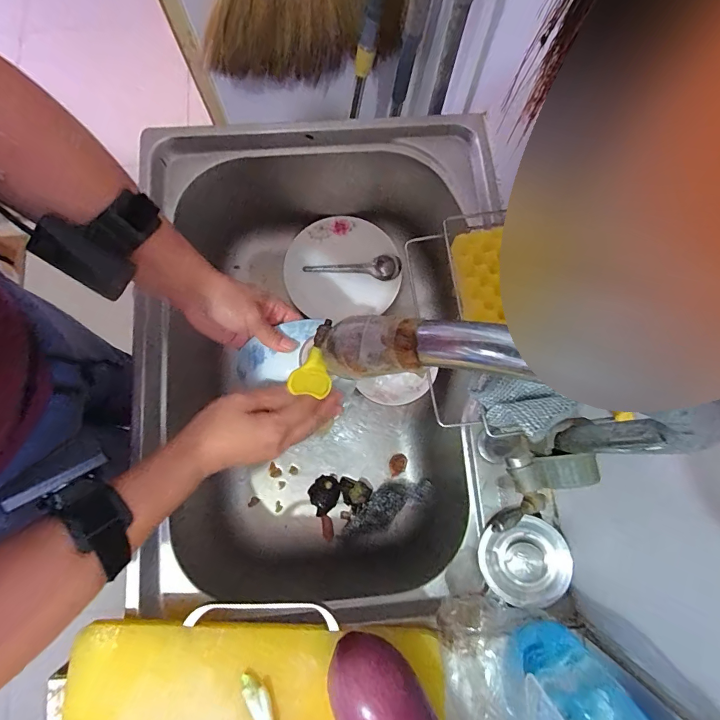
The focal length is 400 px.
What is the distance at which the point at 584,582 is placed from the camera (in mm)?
371

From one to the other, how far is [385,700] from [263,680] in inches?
4.55

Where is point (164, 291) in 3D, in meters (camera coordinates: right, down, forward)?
(-0.184, -0.064, 0.376)

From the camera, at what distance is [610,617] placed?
338 millimetres

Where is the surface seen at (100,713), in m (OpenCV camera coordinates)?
(-0.224, 0.305, 0.345)

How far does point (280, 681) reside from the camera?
350 millimetres

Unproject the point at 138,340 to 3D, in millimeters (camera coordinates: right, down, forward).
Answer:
(-233, -20, 421)

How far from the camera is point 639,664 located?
1.010 feet

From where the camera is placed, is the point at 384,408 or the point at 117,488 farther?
the point at 384,408

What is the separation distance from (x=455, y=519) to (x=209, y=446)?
13.81 inches

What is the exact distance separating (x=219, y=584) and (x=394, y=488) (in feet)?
0.81

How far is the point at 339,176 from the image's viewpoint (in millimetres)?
574

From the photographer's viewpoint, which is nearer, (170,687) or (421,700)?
(421,700)

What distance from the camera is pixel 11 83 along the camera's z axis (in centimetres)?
28.0

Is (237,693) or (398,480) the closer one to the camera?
(237,693)

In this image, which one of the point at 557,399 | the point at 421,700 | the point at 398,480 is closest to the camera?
the point at 557,399

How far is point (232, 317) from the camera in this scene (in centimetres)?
38.7

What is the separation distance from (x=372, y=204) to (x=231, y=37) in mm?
440

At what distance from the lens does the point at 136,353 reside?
41.8cm

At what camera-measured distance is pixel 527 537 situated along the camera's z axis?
1.296 ft

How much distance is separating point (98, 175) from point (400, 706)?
0.47m

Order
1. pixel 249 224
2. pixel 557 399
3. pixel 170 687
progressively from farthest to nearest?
pixel 249 224
pixel 170 687
pixel 557 399

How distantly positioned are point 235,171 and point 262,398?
388mm
